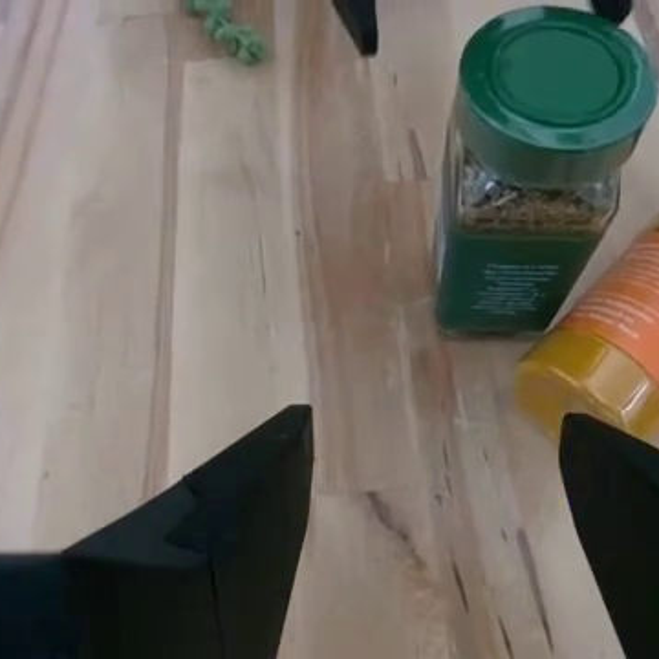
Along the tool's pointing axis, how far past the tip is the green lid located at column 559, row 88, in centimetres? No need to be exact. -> 5
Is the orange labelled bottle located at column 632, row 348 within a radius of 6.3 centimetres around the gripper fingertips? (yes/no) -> no
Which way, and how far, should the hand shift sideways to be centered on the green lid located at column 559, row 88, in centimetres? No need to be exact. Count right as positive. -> 3
